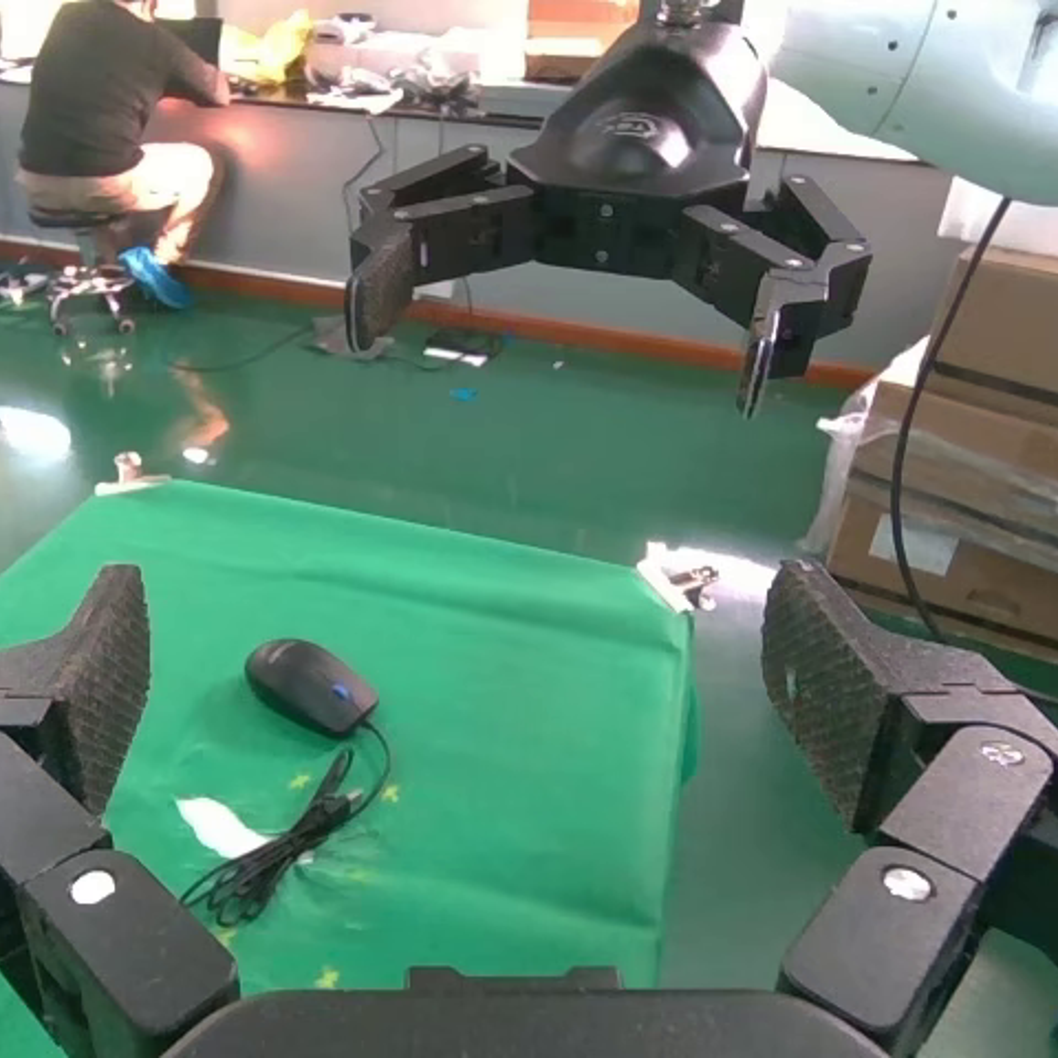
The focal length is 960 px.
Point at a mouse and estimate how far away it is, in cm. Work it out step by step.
Location: (303, 682)
Edge pixels: (256, 650), (362, 721)
Size in the image = sqrt((362 - 256)^2 + (721 - 650)^2) = 128 px
True size ≈ 9.7 cm
Distance from the camera = focal length * true size / size in the image = 960 * 9.7 / 128 = 72.8 cm
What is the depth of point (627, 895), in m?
0.598
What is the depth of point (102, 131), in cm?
262.7
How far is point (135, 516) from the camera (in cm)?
92.1
